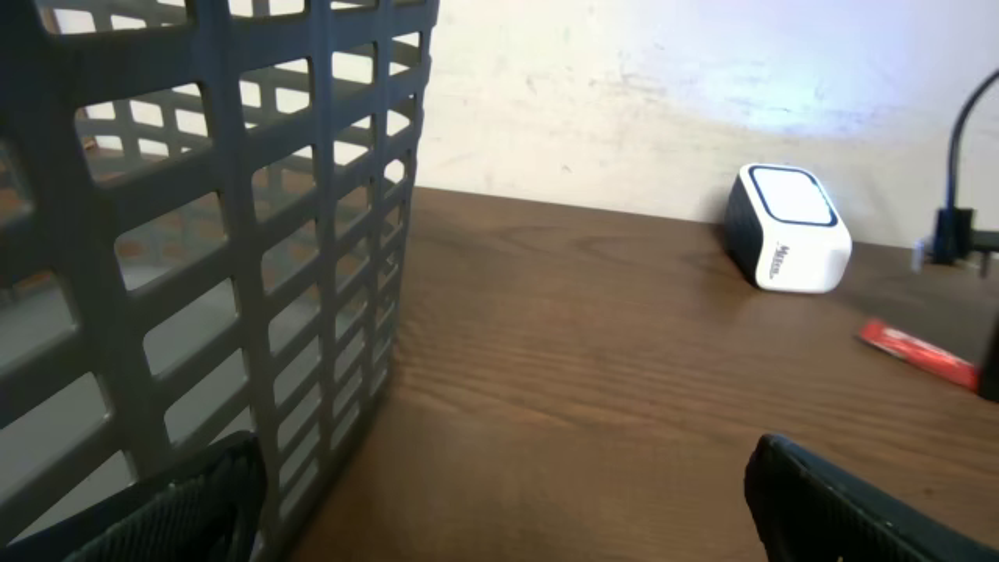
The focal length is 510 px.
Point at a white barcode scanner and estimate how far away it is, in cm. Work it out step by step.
Position in the image: (789, 242)
Edges: (724, 222), (848, 235)
Size in the image = √((848 - 724)² + (235 - 222)²) = 125 px
Real size ≈ 11.7 cm
Distance from the camera = focal length × real size / size in the image = 510 × 11.7 / 125 = 47.7 cm
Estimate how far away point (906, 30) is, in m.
0.487
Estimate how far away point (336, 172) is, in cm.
16.3
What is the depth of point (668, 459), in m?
0.307
